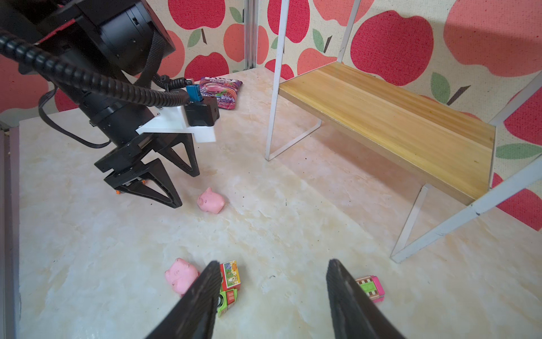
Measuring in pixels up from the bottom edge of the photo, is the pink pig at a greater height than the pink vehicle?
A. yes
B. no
A
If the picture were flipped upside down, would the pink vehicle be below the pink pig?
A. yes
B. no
B
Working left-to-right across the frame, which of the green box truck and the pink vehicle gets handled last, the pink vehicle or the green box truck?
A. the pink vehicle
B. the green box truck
A
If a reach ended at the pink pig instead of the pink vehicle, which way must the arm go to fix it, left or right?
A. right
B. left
A
